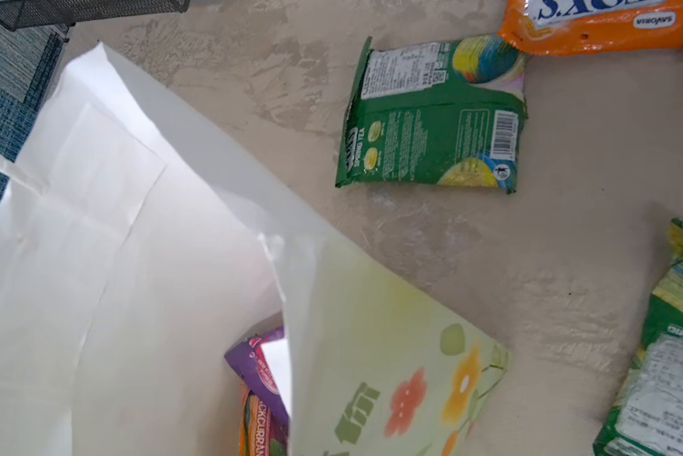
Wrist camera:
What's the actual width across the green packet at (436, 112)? Just about 14.6 cm.
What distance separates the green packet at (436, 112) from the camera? Looks like 34.0 cm.
